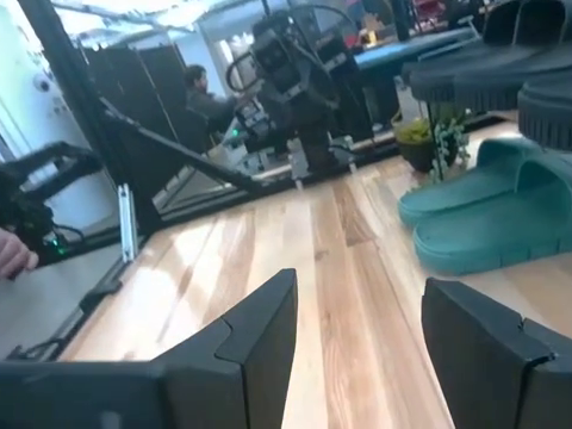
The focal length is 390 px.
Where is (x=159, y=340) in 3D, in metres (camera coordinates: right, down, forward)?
(-0.138, 0.139, 0.440)

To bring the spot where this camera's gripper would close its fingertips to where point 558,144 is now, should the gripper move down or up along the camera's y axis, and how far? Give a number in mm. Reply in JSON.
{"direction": "up", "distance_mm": 51}

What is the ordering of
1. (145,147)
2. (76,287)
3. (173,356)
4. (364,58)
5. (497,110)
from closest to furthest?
1. (173,356)
2. (497,110)
3. (76,287)
4. (145,147)
5. (364,58)

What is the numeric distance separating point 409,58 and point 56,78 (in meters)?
0.86

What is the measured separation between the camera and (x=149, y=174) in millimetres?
774

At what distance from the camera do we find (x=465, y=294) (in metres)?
0.08

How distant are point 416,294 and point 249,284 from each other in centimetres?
21.0

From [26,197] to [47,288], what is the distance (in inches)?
8.07

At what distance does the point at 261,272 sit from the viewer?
0.50m

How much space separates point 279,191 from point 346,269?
1.177 ft

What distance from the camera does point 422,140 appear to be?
0.57 meters

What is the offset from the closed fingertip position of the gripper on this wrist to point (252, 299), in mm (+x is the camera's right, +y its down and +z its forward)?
(-28, -1, -23)

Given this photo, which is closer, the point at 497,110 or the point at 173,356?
the point at 173,356

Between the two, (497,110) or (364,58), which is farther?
(364,58)

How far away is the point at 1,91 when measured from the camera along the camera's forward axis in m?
3.76

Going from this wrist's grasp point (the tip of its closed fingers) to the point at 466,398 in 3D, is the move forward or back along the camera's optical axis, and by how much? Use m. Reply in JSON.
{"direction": "back", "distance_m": 0.032}

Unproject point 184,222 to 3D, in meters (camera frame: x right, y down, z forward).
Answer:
(-0.201, 0.016, 0.797)

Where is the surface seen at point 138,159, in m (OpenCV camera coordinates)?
(-0.275, -0.104, 0.760)

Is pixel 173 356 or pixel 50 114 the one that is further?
pixel 50 114

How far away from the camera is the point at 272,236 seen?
1.935 feet

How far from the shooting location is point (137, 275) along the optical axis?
0.63m

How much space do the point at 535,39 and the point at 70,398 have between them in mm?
431

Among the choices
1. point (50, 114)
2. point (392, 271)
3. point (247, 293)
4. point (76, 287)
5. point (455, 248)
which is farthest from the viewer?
point (50, 114)

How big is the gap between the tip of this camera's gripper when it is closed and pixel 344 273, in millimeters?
329

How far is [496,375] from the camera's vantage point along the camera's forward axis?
0.06m

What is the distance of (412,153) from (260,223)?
0.27m

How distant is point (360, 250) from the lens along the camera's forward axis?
1.514ft
